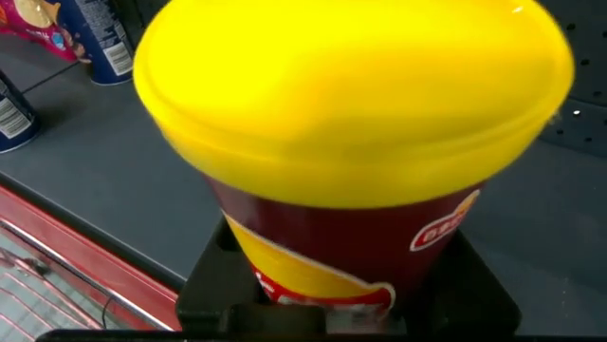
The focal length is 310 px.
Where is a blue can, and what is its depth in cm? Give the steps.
Position in the image: (87, 20)
Opposite edges: (72, 49), (118, 18)
Size in the image = √((118 − 72)² + (49 − 18)²) = 55 px
Actual size ≈ 6.1 cm
Depth = focal length × actual size ÷ size in the image = 310 × 6.1 ÷ 55 = 34.4 cm
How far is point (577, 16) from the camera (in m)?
0.25
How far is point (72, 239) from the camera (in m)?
0.26
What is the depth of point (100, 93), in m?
0.37
